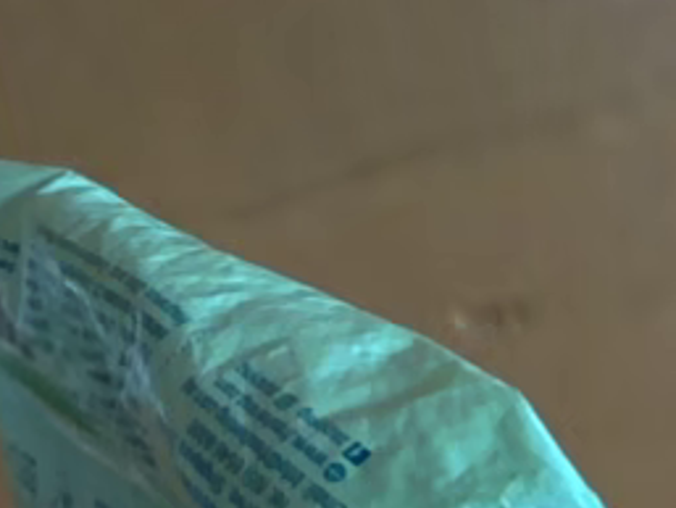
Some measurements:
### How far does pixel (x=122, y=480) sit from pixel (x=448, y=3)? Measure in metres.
approximately 0.130 m

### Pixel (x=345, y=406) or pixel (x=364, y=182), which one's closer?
pixel (x=345, y=406)

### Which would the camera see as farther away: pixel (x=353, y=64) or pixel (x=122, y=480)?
pixel (x=353, y=64)

